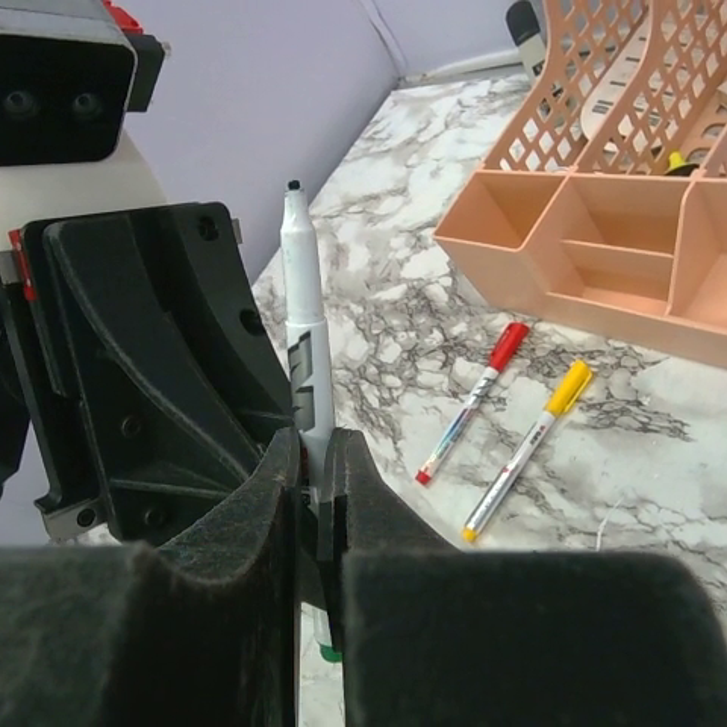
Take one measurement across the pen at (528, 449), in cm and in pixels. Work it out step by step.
True size: about 13.8 cm
Endpoints: (467, 539), (586, 365)
Size in the image = sqrt((586 - 467)^2 + (539 - 365)^2) = 211 px
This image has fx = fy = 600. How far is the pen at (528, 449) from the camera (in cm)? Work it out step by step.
Distance from the camera = focal length * true size / size in the image = 600 * 13.8 / 211 = 39.2 cm
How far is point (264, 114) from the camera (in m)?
0.741
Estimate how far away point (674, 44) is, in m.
0.403
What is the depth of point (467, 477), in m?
0.416
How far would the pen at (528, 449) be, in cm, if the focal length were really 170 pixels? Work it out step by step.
Distance from the camera = focal length * true size / size in the image = 170 * 13.8 / 211 = 11.1 cm
